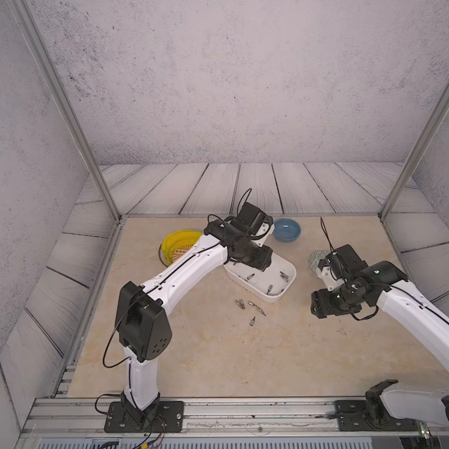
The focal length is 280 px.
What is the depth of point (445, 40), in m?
0.779
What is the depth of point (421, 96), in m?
0.892
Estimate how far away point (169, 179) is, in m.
1.129
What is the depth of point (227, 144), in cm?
102.5
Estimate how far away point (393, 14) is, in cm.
73.8
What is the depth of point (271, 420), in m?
0.749
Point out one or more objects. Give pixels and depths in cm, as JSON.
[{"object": "aluminium front rail", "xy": [208, 424], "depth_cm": 73.6}, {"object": "blue ceramic bowl", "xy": [285, 230], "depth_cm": 116.1}]
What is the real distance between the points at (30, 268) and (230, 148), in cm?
72.1
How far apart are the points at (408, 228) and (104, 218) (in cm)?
129.7
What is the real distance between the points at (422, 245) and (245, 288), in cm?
65.9
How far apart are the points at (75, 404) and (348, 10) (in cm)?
127.5
